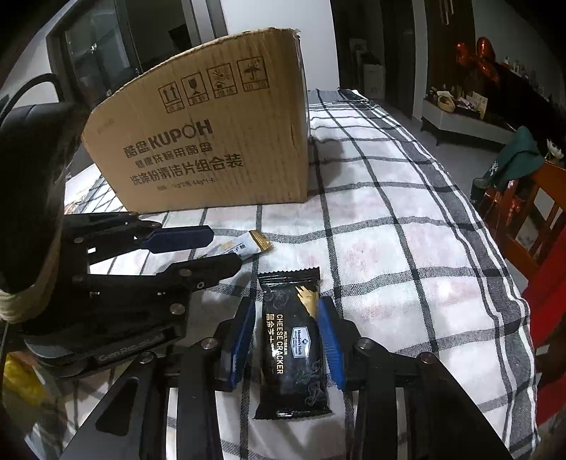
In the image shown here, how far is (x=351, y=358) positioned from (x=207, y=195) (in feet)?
0.605

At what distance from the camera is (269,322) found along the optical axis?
0.405ft

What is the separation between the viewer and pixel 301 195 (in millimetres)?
189

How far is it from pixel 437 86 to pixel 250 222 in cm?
247.3

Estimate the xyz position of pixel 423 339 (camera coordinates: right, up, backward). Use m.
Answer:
(0.085, -0.060, -0.106)

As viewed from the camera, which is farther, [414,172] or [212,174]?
[414,172]

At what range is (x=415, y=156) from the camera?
0.226m

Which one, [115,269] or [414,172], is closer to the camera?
[115,269]

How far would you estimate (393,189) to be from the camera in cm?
19.3

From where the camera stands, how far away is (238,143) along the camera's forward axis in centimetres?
14.9

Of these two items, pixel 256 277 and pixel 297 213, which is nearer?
pixel 256 277

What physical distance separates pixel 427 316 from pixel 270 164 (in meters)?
0.159

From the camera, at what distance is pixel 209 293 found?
0.501 feet

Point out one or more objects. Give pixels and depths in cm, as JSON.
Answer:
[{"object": "black cheese cracker packet", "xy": [290, 343], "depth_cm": 11.3}, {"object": "box", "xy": [209, 141], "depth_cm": 14.8}, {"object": "checked tablecloth", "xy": [406, 255], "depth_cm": 14.6}]

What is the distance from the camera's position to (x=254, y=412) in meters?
0.096

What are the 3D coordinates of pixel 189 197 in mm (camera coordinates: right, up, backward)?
(-99, 47, -202)

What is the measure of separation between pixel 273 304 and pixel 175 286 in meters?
0.060

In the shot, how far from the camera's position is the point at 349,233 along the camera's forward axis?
16.8 centimetres
